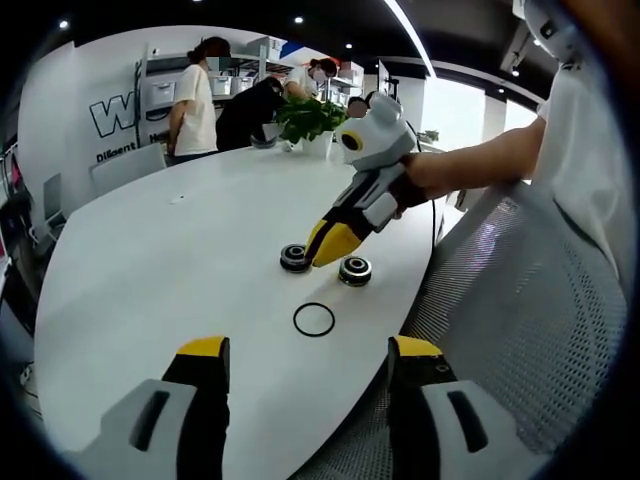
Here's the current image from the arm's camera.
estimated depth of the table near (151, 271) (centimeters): 25
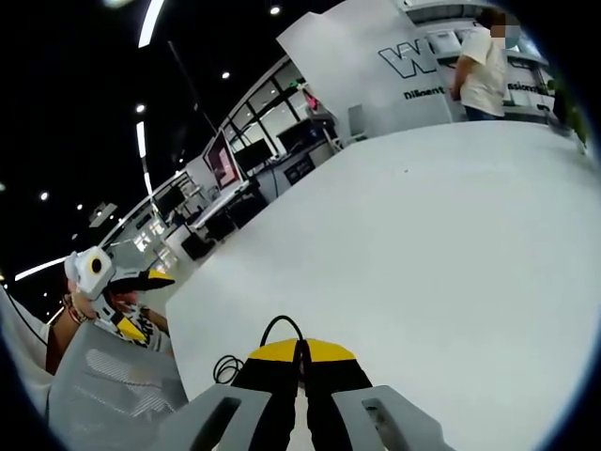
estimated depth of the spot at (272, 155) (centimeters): 276
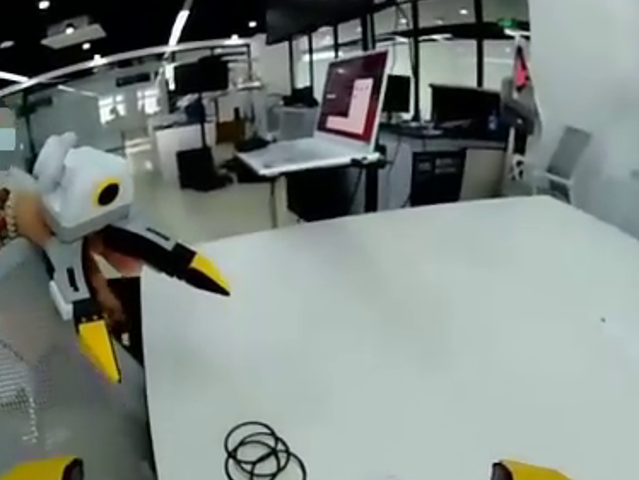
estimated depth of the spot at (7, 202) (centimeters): 25
